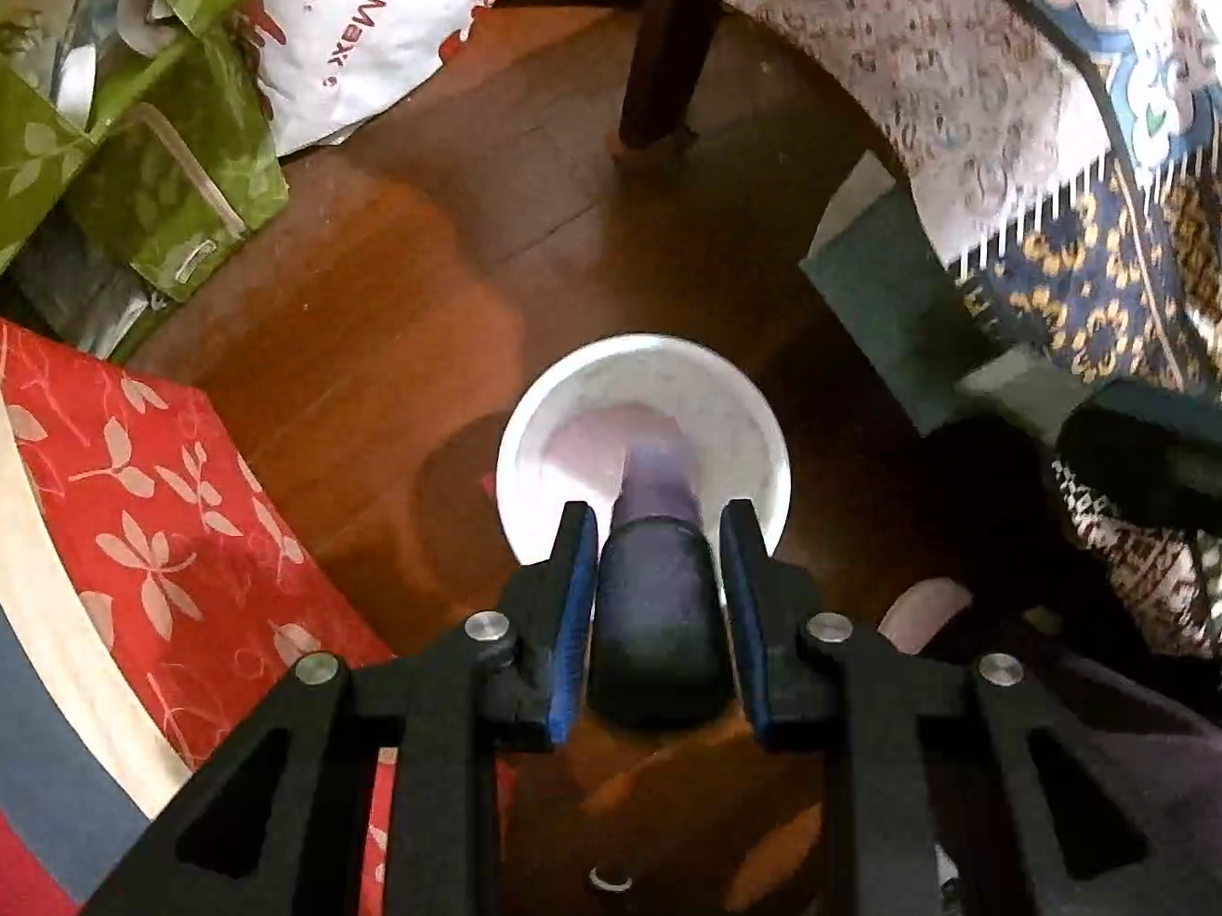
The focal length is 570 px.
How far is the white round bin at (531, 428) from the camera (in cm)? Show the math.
True size ≈ 18.4 cm
Edge pixels: (498, 451), (785, 444)
Size in the image = √((785 - 498)² + (451 - 444)²) = 287 px
Distance = focal length · true size / size in the image = 570 · 18.4 / 287 = 36.5 cm
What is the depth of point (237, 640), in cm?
26.4
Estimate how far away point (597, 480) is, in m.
0.505
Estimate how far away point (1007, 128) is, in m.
0.188
